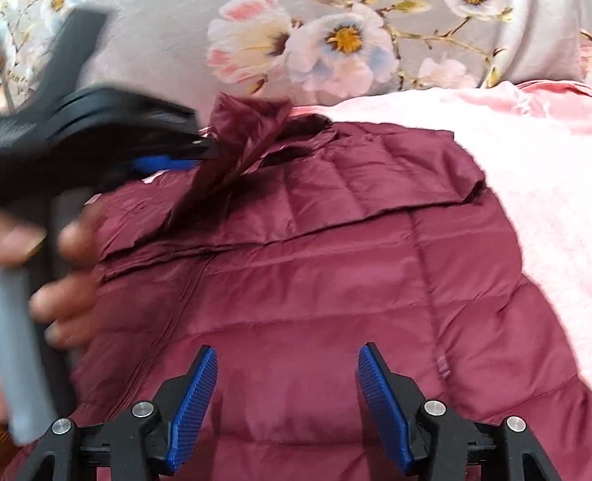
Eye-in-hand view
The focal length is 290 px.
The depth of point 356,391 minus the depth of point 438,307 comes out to -3 centimeters.
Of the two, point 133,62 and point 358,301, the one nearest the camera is point 358,301.
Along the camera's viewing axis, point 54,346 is 9 centimeters out.
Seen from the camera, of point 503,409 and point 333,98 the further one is point 333,98.
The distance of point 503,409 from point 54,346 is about 19 centimeters.
